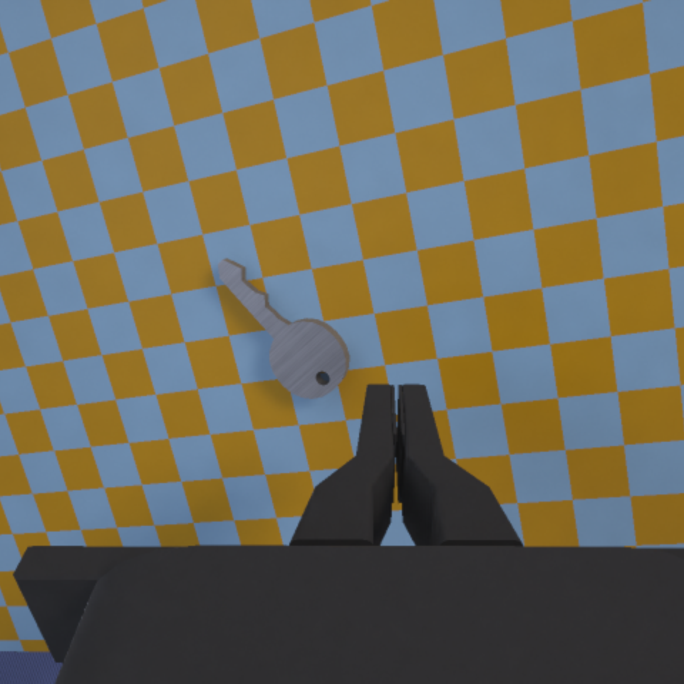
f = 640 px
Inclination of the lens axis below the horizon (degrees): 67
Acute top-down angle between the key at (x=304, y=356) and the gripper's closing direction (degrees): 55
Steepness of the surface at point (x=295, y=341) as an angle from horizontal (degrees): 0
